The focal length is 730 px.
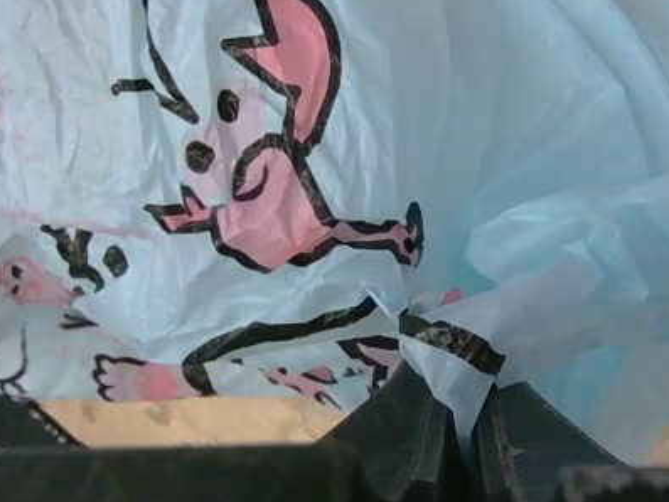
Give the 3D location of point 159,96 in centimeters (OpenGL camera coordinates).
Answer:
(-2.9, 2.6, -12.9)

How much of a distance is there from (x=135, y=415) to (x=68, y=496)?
410mm

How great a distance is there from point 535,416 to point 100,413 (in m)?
0.394

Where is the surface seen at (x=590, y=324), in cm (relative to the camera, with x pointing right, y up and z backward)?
(3.8, -1.1, -10.6)

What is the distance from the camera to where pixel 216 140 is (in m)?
0.127

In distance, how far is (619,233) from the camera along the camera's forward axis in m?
0.105

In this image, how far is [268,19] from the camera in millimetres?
125

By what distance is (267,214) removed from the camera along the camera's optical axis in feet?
0.412

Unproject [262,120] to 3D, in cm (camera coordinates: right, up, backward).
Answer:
(-1.1, 2.2, -12.4)

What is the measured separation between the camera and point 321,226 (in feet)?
0.400

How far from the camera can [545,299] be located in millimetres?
101

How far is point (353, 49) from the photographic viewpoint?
0.403ft

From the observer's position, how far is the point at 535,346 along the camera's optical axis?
10.2cm

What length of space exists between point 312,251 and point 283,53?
0.109ft

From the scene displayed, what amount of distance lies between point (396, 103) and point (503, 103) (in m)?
0.019

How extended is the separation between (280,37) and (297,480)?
10.1 centimetres

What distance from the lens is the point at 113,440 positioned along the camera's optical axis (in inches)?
17.54
